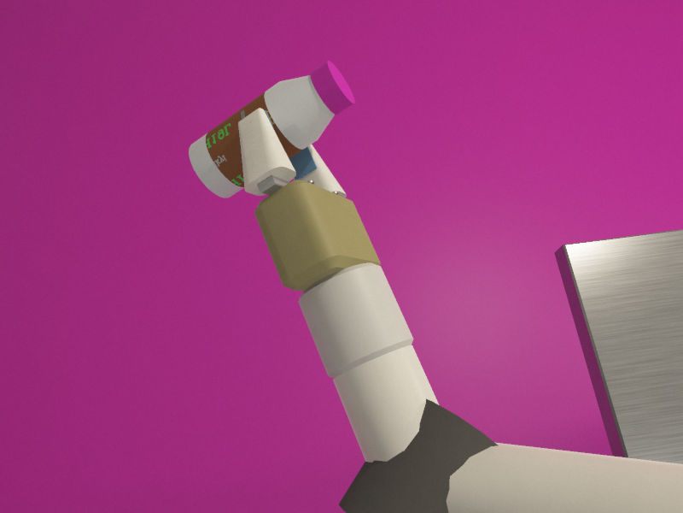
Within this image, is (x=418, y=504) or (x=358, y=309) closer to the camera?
(x=418, y=504)

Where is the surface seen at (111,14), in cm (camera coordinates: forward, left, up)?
(163.9, 68.2, 71.7)

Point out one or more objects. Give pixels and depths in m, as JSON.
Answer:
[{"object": "bottle", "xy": [289, 120], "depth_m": 0.335}]

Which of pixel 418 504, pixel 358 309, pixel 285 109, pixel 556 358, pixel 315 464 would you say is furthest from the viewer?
pixel 556 358

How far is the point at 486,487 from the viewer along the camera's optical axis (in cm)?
26.3

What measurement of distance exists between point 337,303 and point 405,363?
4.9cm

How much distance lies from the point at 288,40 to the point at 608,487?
1.566m

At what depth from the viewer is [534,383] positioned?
1.261 metres

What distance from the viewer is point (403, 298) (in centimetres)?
133.1

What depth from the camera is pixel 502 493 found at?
0.259 m

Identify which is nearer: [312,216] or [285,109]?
[312,216]

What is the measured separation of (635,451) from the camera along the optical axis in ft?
1.762

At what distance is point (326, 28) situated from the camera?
161.8 cm

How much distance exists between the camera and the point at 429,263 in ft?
4.470

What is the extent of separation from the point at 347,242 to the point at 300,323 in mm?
1012

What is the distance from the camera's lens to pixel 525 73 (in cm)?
156.1

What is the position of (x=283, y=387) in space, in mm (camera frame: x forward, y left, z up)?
(1259, 131, -298)

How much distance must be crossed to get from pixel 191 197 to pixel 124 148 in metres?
0.244
